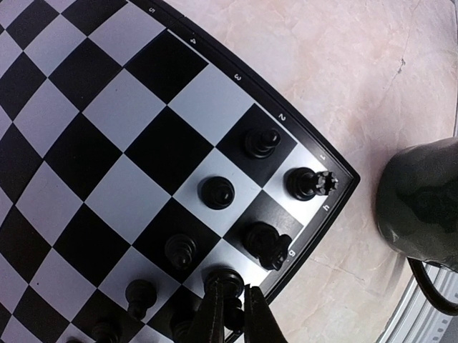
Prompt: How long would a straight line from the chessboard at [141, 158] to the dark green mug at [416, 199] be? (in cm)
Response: 15.2 cm

